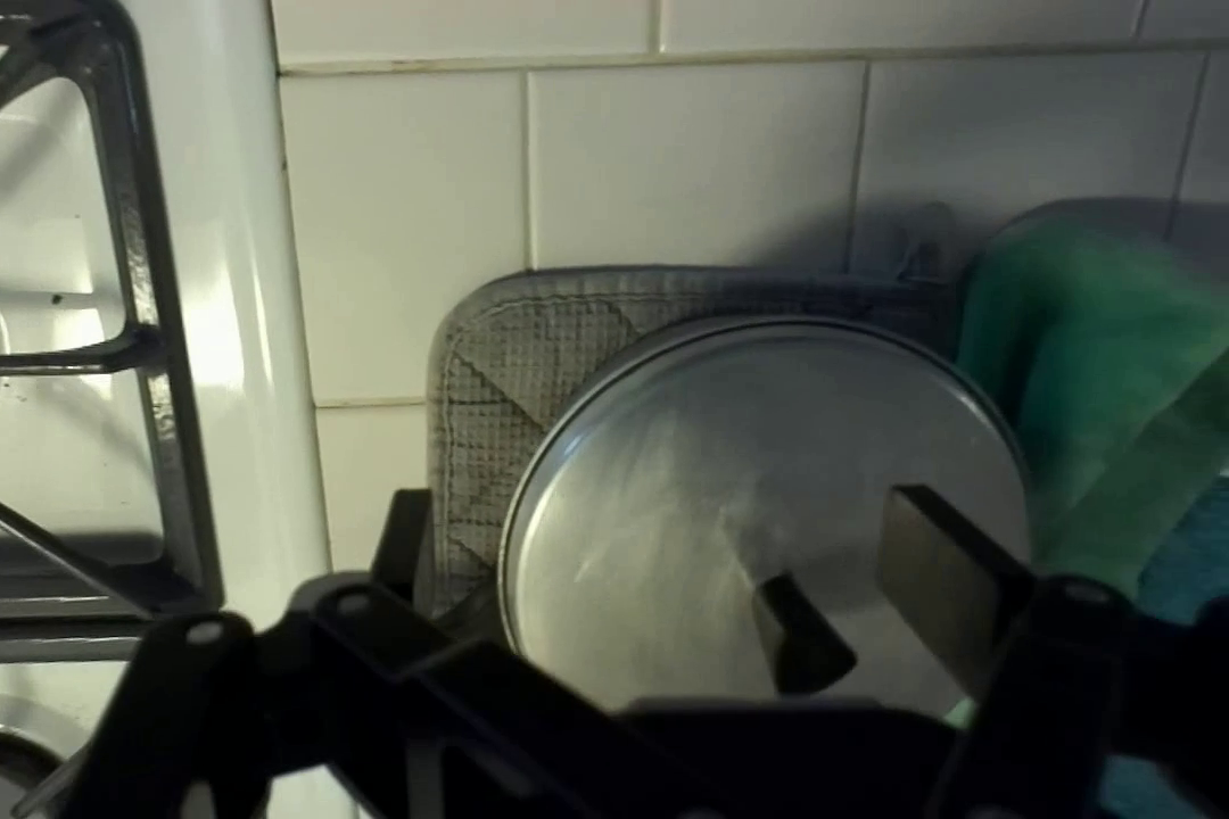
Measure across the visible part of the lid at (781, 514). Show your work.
Physical size ~ 15.3 cm
Edge pixels: (511, 509), (1026, 520)
Size in the image = sqrt((1026 - 511)**2 + (520 - 509)**2) = 515 px
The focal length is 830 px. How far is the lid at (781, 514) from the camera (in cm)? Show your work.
Depth = focal length * physical size / size in the image = 830 * 15.3 / 515 = 24.7 cm
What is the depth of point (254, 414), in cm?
31.5
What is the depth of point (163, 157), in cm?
28.6
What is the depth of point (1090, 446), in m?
0.27
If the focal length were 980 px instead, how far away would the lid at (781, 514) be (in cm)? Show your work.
Depth = focal length * physical size / size in the image = 980 * 15.3 / 515 = 29.1 cm
